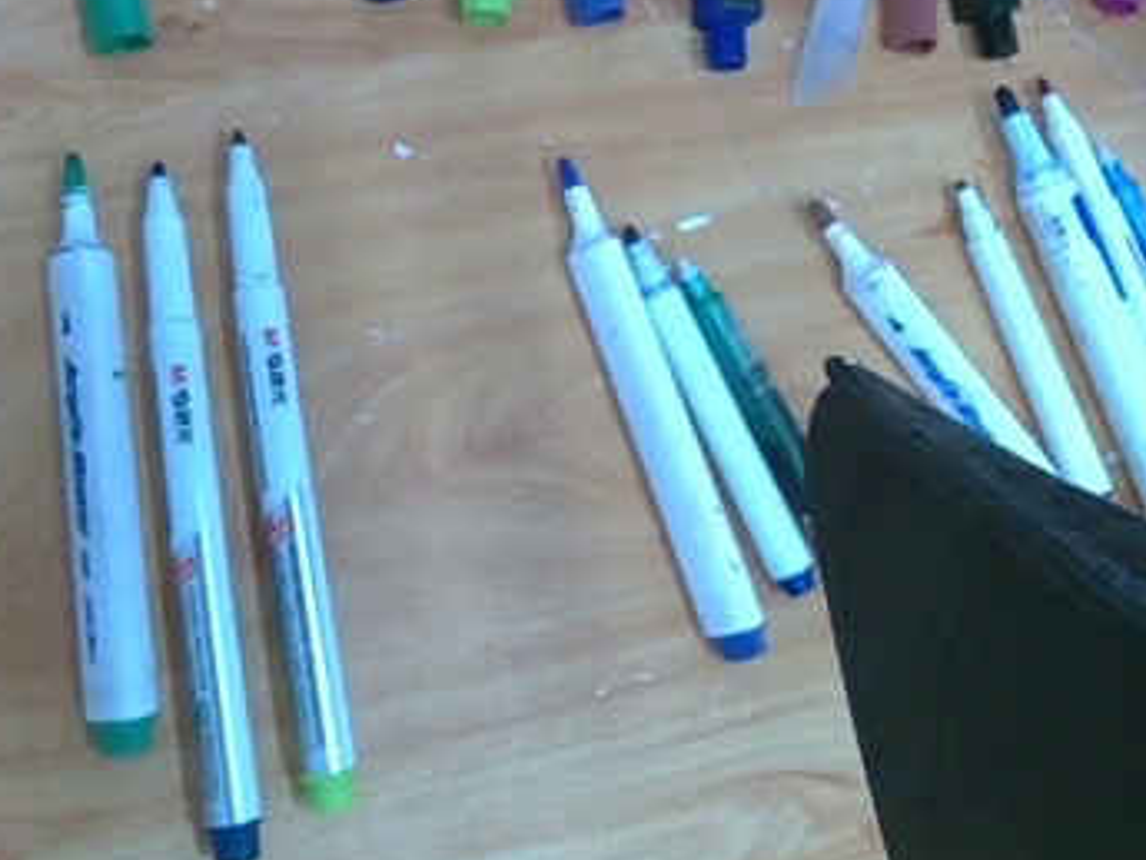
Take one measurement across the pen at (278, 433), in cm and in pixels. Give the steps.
True span ≈ 13.1 cm
Endpoints: (233, 135), (336, 811)
Span in pixels = √((336 − 233)² + (811 − 135)²) = 684 px
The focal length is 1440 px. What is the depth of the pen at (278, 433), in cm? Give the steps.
Depth = focal length × true span / span in pixels = 1440 × 13.1 / 684 = 27.6 cm
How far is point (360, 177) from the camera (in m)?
0.303
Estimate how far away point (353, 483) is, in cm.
28.9
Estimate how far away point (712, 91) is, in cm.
33.6
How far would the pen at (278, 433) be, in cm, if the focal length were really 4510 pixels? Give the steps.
Depth = focal length × true span / span in pixels = 4510 × 13.1 / 684 = 86.4 cm
